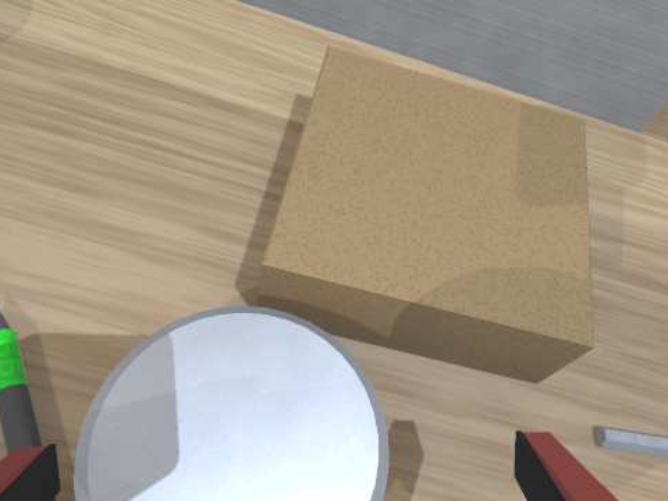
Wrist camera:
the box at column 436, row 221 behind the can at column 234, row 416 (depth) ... 3.4 cm
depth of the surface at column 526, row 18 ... 58.2 cm
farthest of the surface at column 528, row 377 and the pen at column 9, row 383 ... the surface at column 528, row 377
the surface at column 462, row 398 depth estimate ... 21.2 cm
